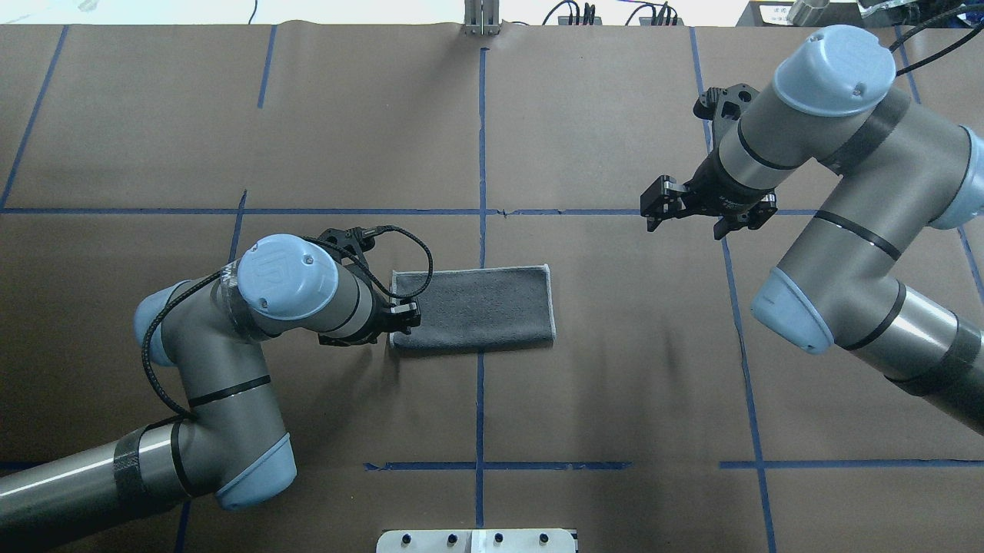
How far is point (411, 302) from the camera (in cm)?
69.5
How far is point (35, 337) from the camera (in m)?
0.81
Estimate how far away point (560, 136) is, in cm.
95.0
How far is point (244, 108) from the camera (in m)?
0.97
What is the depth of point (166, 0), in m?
1.19
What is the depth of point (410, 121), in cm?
96.1
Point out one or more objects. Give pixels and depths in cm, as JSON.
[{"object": "black flat box", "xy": [756, 14], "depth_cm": 111.1}, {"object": "aluminium frame post", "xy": [481, 17], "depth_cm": 99.0}, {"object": "silver metal cylinder", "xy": [803, 13], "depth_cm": 107.9}]
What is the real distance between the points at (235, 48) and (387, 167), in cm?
40.1
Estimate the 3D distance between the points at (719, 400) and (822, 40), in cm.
52.7
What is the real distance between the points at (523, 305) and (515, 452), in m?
0.22
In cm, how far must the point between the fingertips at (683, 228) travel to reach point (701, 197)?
12.2
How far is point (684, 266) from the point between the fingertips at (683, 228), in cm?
15.9
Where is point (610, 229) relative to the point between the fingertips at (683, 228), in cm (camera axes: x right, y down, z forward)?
-6.3, -1.4, 16.8
